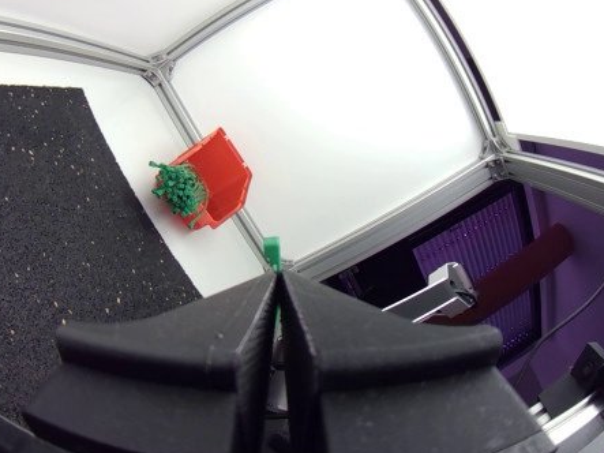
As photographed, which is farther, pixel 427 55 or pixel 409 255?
pixel 409 255

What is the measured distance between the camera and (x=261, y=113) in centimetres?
77.8

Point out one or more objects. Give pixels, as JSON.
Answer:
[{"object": "red box", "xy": [216, 191]}]

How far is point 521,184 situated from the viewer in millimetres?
2386

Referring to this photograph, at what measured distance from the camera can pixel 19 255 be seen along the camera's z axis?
20.9cm

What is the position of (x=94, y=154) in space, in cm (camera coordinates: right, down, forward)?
(-31.3, -10.4, 38.4)

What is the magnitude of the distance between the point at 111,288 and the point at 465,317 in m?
2.537

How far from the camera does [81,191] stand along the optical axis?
33.0cm

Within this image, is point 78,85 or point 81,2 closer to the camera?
point 81,2

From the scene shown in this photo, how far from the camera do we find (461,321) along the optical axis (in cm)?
220.5

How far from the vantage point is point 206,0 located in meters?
0.576

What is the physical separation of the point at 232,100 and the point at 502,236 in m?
2.875

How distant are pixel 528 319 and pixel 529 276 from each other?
1.374 metres

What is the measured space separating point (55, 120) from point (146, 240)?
232 mm

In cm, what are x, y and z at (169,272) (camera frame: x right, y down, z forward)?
(-20.5, 7.4, 44.9)

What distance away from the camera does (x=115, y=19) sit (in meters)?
0.434

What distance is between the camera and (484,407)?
0.105ft

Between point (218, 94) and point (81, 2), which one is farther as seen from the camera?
point (218, 94)
